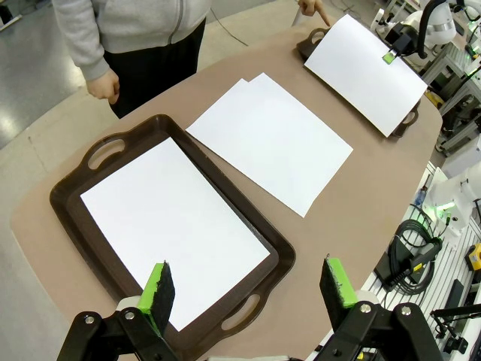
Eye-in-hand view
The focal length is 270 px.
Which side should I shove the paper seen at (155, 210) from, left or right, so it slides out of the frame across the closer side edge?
Right
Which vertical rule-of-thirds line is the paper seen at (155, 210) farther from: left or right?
Right
